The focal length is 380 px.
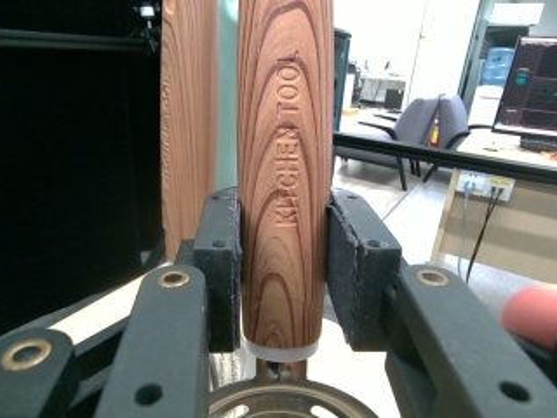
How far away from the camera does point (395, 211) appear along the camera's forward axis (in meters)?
2.743

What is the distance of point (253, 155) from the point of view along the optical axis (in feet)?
0.302

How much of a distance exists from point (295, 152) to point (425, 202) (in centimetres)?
306.8

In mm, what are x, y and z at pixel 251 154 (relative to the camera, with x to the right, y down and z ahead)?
(-7, -13, 92)

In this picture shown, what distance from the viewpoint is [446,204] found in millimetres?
1461

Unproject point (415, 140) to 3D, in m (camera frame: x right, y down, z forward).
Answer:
(1.118, -0.565, 3.156)

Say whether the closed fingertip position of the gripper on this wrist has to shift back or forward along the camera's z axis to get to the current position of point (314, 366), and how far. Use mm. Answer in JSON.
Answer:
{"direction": "forward", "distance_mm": 381}

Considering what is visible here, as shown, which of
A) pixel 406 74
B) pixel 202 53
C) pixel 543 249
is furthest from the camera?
pixel 406 74

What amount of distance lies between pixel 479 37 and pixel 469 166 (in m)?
3.722

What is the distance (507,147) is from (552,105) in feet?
0.763

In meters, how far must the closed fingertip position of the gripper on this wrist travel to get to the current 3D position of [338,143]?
1.088

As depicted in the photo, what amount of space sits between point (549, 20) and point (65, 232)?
4.987 m

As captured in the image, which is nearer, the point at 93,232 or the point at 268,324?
the point at 268,324

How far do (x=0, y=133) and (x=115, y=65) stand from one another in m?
0.400

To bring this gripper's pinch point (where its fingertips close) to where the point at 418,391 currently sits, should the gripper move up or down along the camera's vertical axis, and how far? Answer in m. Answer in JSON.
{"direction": "down", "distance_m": 0.026}

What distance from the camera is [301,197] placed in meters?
0.093

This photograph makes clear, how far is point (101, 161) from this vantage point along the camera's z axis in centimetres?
123.9

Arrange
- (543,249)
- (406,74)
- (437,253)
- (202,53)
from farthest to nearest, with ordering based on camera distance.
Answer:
(406,74) > (437,253) > (543,249) > (202,53)

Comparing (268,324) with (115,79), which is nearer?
(268,324)

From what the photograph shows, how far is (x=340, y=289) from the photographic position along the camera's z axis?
0.089 m

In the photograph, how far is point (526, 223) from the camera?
4.450 ft

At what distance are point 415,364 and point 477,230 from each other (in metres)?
1.532

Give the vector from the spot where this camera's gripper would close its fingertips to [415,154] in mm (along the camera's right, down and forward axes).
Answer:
(376, -159, 959)

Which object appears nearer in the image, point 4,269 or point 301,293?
point 301,293

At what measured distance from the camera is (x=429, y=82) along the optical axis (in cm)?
437.3

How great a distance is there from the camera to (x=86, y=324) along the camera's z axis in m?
0.526

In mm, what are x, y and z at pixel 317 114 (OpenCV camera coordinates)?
(9, -23, 91)
